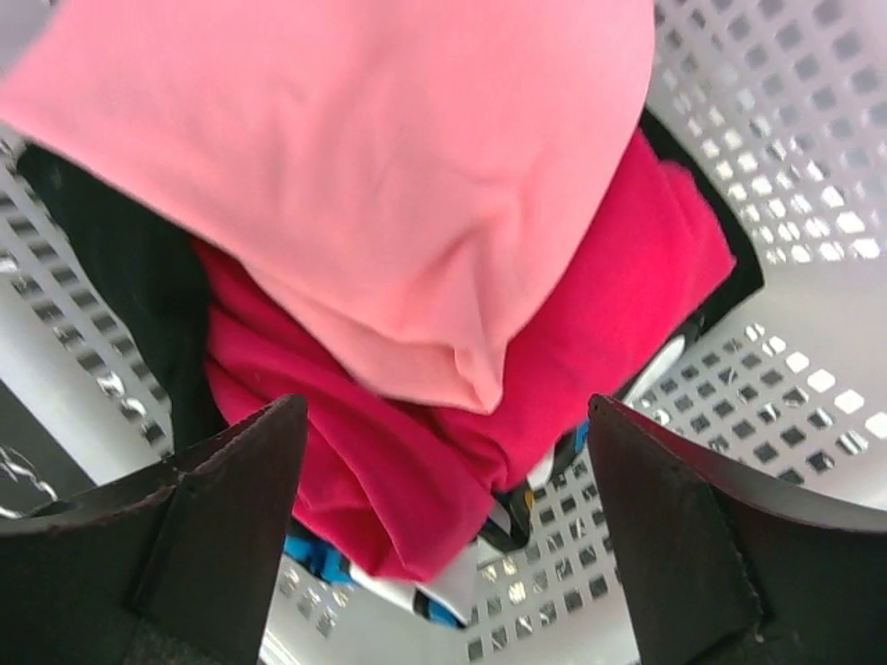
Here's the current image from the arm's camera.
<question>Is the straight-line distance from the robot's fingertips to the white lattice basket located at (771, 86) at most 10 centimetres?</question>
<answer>Nope.</answer>
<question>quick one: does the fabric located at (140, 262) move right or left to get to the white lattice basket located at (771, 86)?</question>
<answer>Right.</answer>
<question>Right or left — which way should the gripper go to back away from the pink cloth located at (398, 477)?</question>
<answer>Right.</answer>
